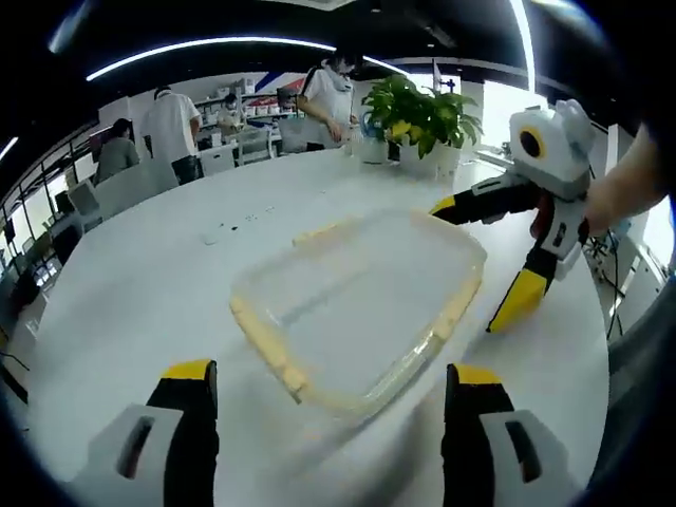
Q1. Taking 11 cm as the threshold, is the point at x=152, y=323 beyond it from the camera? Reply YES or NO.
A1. YES

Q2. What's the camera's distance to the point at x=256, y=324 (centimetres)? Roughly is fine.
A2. 10 cm

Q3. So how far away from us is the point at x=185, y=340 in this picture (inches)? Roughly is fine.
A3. 7 in

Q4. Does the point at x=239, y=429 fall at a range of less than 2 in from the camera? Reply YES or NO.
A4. NO

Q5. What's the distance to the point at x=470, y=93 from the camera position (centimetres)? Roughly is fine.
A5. 321 cm

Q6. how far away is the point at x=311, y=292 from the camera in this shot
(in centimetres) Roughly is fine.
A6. 22 cm

